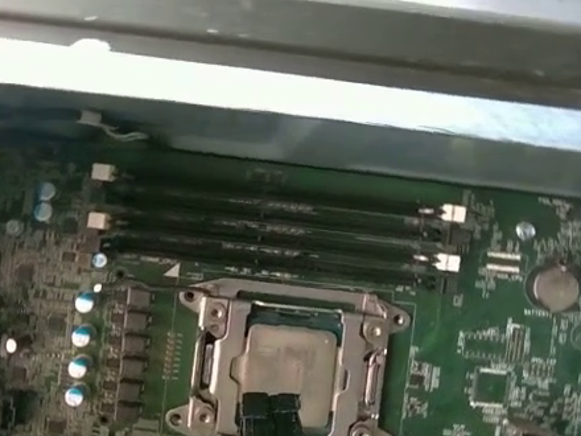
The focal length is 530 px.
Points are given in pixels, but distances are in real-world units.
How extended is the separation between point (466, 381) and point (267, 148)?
0.450 ft

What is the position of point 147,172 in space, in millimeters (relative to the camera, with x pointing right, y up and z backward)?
(-63, 20, -227)

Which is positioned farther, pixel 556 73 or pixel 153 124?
pixel 153 124

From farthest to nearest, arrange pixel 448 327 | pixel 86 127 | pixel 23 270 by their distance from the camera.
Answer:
pixel 448 327 → pixel 23 270 → pixel 86 127

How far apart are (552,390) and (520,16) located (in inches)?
7.03

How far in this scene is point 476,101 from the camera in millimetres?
88

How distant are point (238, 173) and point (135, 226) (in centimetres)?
5.1

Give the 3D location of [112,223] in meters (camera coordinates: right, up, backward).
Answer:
(-0.076, -0.003, -0.217)

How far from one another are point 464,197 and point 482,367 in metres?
0.077

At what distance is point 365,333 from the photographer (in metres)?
0.232

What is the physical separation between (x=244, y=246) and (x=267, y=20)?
0.511ft

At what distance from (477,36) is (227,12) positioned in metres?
0.040

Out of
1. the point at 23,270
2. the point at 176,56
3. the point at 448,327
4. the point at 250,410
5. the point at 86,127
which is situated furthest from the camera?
the point at 448,327

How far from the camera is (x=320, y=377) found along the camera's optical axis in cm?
22.9

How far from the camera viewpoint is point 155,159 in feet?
0.749

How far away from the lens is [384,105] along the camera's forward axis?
0.086 m

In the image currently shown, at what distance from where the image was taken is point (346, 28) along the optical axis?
85mm

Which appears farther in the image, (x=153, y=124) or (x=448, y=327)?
(x=448, y=327)

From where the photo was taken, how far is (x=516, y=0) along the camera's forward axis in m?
0.269

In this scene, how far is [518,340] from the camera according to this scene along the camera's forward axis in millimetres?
246

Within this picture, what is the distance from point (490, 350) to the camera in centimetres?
24.5

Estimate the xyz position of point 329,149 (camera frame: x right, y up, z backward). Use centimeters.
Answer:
(1.4, 2.6, -20.0)

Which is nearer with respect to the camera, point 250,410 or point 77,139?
point 250,410
